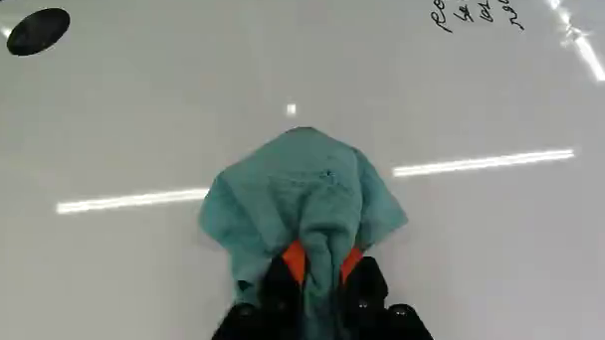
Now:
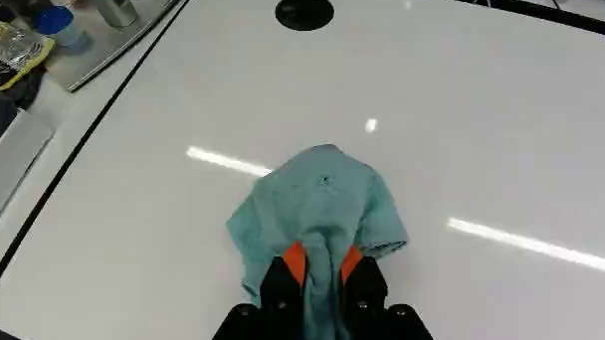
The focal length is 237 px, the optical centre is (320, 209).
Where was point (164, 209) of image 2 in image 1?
out of view
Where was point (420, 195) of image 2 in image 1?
[175, 186]
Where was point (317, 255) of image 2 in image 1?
moved
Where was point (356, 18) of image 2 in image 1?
[92, 17]
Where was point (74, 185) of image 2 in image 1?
out of view
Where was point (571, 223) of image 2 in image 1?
hidden
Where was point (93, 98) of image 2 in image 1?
out of view
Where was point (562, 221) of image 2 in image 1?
hidden
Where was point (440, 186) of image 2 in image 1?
[196, 169]
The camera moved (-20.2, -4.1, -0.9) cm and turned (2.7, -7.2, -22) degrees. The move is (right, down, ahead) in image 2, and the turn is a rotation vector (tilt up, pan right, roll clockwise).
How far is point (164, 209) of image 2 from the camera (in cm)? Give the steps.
In image 1: out of view, so can't triangulate
Estimated depth ~ 24.8 cm
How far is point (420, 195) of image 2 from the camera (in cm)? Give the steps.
In image 1: (175, 186)
Lens distortion: small
With the camera's turn undone = (175, 186) rotated by (-2.7, 7.2, 22) degrees = (229, 154)
Shift in x = 229 - 420 = -191 px
Pixels from centre = 229 - 320 = -91 px
Depth = (focal length * move right - pixels from centre * move ahead) / shift = (237 * (-20.2) - (-91) * (-0.9)) / (-191) = (-4787.4 - 81.9) / (-191) = -4869.3 / (-191) = 25.5 cm
